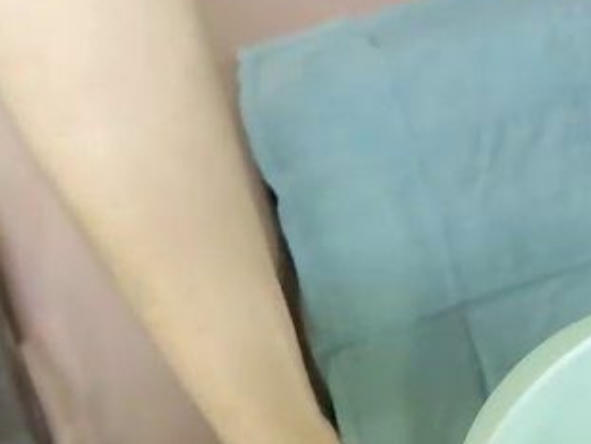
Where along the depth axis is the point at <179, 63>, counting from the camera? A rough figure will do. Roughly 0.25 m from the viewpoint.
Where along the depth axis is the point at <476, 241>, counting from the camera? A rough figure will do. Roughly 0.38 m from the viewpoint.
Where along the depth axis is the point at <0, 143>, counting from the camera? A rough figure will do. Roughly 0.39 m from the viewpoint.
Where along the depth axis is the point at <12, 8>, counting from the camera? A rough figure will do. Roughly 0.22 m from the viewpoint.
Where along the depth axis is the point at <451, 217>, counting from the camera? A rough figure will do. Roughly 0.38 m from the viewpoint.
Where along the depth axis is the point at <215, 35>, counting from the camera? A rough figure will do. Roughly 0.40 m from the viewpoint.
